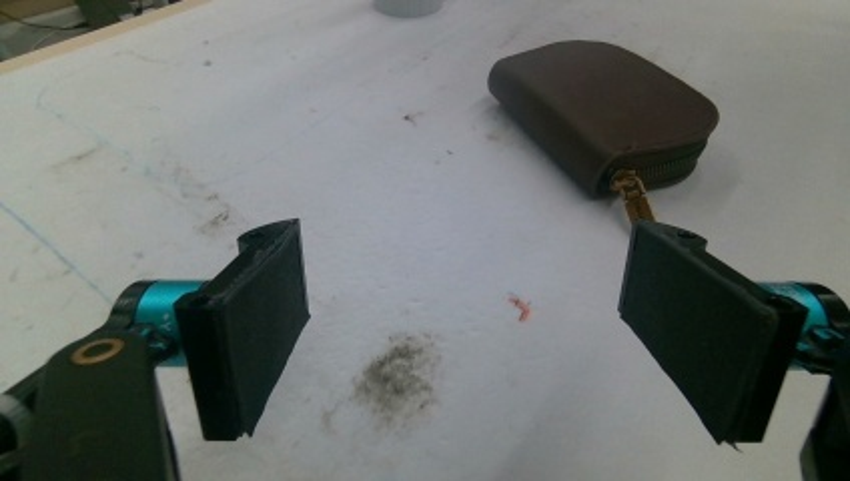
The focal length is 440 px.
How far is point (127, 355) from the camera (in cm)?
6.2
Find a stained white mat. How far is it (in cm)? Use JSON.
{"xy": [331, 151], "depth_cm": 23.7}
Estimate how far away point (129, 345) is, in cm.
6.4
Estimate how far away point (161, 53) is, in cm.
31.9
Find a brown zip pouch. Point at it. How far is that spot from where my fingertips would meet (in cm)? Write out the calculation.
Where the fingertips would meet: at (464, 265), depth: about 11.2 cm
Brown zip pouch: at (606, 111), depth: about 21.6 cm
Forward = object depth - fingertip depth = 21.6 - 11.2 = 10.4 cm
Right of the fingertips: about 8.1 cm
Down from the fingertips: about -7.1 cm
Straight-line distance = sqrt(forward^2 + right^2 + down^2) = sqrt(10.4^2 + 8.1^2 + (-7.1)^2) = 15.0 cm
